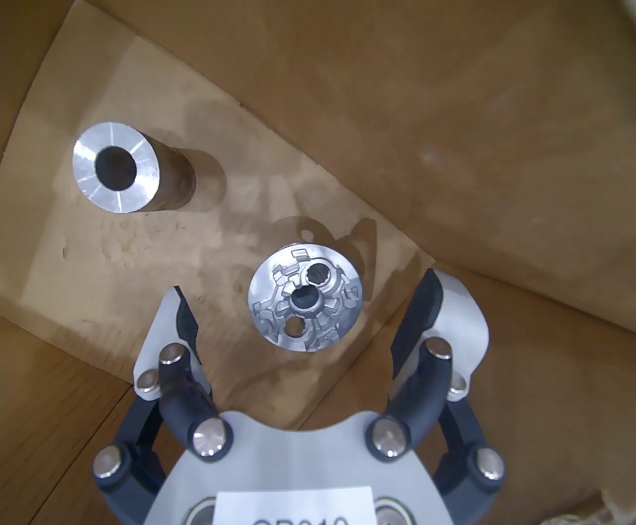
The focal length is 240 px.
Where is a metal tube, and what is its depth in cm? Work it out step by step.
Position in the image: (116, 168)
Opposite edges: (111, 211), (150, 137)
Span in pixels = √((150 − 111)² + (211 − 137)²) = 84 px
Actual span ≈ 3.8 cm
Depth = focal length × actual span / span in pixels = 240 × 3.8 / 84 = 10.9 cm
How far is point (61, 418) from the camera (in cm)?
13.6
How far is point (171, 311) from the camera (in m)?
0.097
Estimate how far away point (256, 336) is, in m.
0.187
